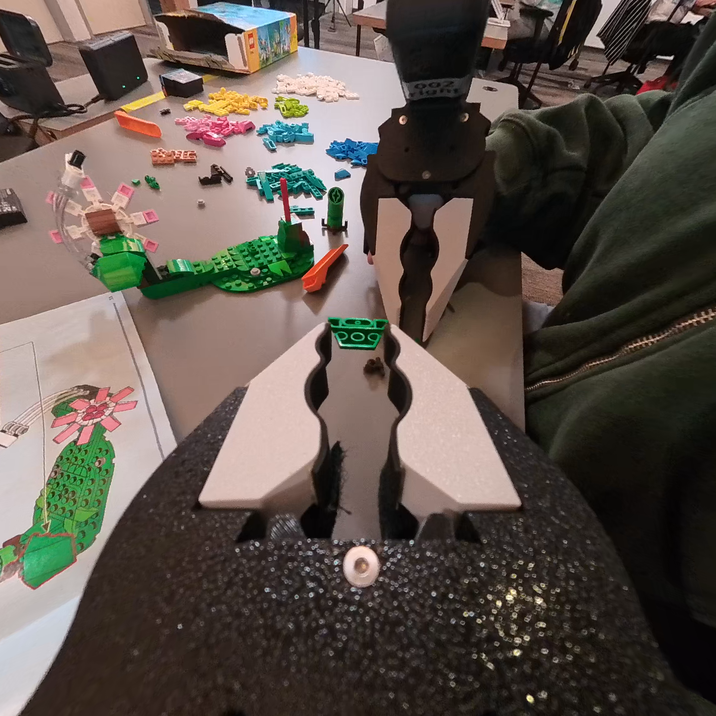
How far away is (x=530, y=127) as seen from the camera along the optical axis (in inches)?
9.67

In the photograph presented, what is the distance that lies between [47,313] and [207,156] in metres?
0.284

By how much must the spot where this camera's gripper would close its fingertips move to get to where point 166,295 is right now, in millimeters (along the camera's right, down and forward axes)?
(-153, -34, 87)

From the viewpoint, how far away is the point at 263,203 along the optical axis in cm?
33.3

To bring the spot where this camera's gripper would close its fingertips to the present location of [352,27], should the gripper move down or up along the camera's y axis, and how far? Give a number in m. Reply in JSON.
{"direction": "up", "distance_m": 4.931}

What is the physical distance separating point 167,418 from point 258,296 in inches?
4.56

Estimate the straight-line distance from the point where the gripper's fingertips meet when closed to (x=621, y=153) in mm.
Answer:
284

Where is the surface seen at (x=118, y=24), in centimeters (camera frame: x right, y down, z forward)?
(-269.7, -375.8, 338.1)

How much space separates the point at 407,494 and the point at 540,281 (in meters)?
1.446

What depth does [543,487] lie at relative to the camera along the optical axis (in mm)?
66

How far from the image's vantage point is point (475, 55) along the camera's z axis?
150 millimetres

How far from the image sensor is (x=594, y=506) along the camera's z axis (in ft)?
0.474

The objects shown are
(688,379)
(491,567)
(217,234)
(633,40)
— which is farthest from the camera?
(633,40)

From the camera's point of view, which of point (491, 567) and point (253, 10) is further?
point (253, 10)

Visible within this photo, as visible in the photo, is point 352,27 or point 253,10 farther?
point 352,27

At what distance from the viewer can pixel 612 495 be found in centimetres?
13.8

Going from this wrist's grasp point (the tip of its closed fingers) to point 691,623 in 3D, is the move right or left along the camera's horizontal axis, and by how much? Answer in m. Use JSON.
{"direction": "right", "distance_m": 0.129}

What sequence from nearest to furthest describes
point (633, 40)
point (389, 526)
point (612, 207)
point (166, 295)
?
point (389, 526) → point (612, 207) → point (166, 295) → point (633, 40)

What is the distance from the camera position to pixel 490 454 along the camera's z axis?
7.3cm

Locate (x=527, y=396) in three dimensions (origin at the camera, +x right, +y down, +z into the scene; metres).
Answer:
(0.125, 0.029, 0.223)

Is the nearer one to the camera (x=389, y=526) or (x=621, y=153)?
(x=389, y=526)

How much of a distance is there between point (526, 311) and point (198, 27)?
2.691 ft

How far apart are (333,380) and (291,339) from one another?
48 mm

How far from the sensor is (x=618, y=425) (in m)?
0.133

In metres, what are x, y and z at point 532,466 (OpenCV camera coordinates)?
(0.041, 0.025, 0.070)

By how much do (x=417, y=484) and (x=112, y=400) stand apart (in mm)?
201

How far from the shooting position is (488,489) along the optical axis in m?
0.066
